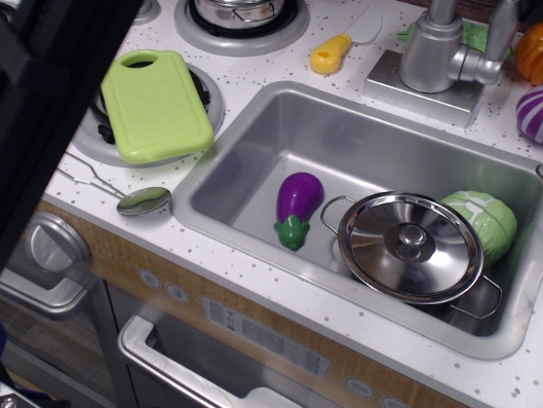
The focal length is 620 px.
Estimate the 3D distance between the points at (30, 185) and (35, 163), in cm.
0.7
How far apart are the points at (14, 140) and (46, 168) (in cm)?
1.4
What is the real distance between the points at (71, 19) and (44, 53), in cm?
1.1
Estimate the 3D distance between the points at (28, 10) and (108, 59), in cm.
2.3
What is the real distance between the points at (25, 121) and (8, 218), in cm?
3.1
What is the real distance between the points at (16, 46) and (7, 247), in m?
0.057
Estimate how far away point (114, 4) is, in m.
0.156
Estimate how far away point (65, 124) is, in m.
0.166
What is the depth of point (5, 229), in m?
0.173
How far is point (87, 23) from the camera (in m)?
0.154
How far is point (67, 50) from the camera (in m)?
0.154
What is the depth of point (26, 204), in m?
0.173
